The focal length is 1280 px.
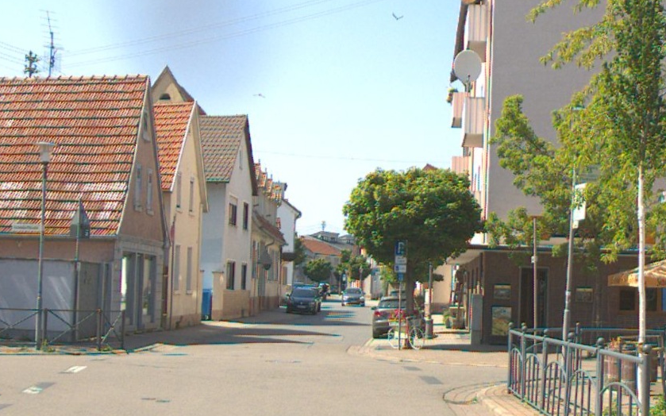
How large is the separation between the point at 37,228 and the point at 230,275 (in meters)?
29.1

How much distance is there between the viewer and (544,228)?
32869 mm

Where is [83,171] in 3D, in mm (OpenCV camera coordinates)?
(-7384, -1029, 38798)

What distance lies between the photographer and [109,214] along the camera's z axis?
37.4 m

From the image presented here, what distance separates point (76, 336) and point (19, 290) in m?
1.88

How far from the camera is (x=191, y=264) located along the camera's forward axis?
160 feet

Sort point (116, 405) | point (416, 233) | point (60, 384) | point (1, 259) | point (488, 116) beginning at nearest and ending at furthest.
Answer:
point (116, 405)
point (60, 384)
point (1, 259)
point (416, 233)
point (488, 116)

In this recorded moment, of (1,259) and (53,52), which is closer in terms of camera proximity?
(1,259)

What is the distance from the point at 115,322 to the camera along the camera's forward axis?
122 ft

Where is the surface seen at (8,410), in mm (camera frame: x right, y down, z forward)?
(-4315, 2575, 17297)

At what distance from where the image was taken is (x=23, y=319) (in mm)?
33114

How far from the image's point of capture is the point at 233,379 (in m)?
21.5

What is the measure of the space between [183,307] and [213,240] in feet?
32.9

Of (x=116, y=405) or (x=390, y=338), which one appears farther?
(x=390, y=338)

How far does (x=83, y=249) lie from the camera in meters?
37.2

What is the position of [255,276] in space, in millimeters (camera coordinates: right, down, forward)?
(-3990, 3346, 66112)

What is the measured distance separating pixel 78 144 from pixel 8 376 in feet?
59.0

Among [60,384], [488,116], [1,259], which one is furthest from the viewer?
[488,116]

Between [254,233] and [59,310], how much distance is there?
33416 millimetres

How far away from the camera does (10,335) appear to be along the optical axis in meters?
33.2

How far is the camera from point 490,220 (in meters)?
34.2

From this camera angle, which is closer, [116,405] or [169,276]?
[116,405]

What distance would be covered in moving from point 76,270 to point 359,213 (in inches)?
350
